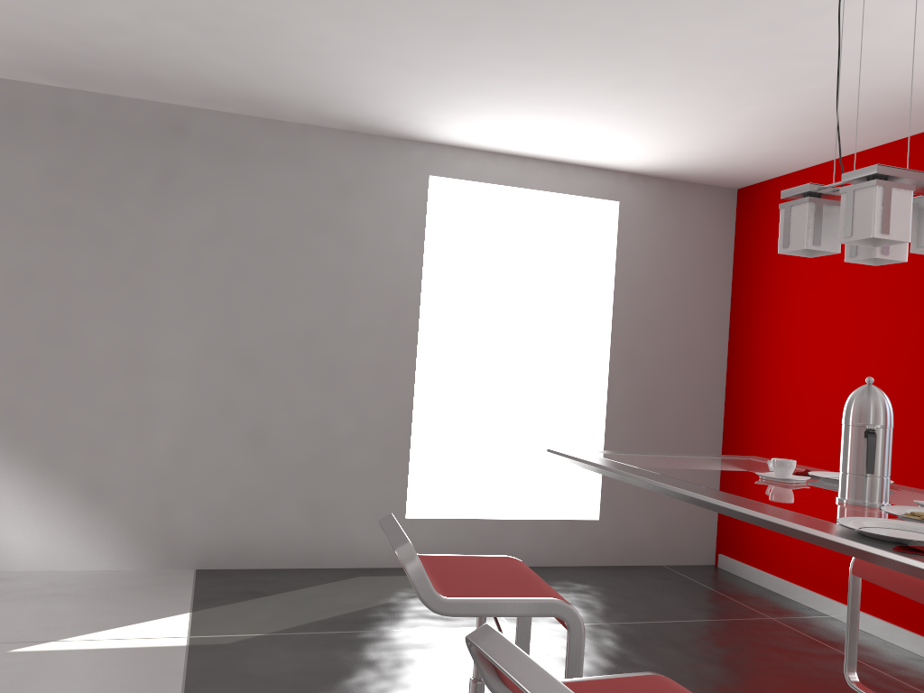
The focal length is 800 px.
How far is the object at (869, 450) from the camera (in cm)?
179.8
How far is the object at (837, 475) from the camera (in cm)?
220.6
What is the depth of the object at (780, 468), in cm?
216.0
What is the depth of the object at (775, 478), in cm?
215.2
